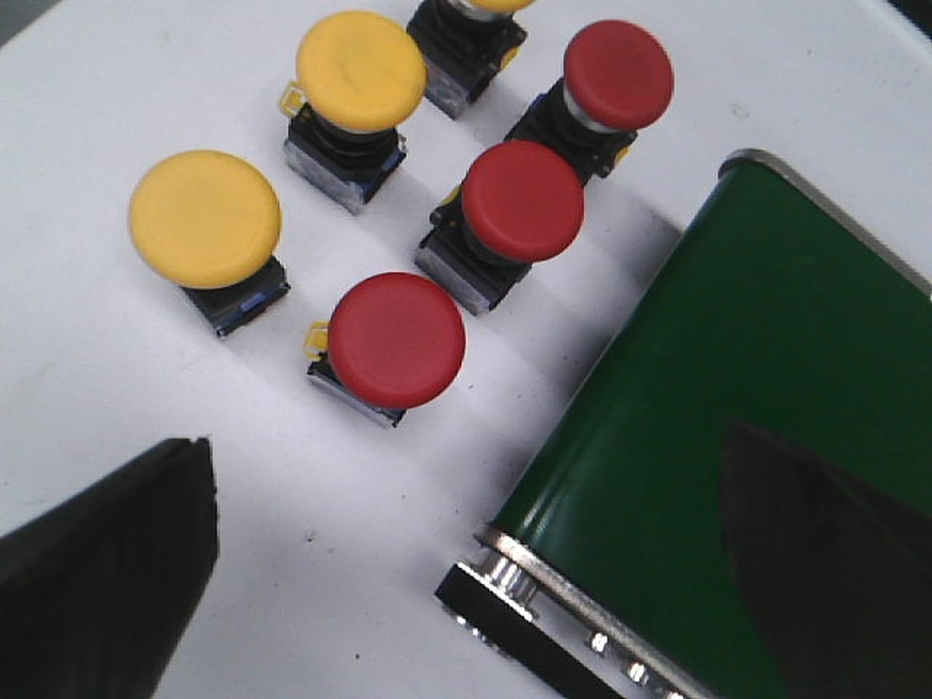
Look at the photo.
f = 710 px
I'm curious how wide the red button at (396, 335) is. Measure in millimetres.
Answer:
Looks like 37 mm.
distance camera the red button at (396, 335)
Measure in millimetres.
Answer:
About 194 mm from the camera.
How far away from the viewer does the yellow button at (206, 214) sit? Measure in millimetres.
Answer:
Close to 189 mm.
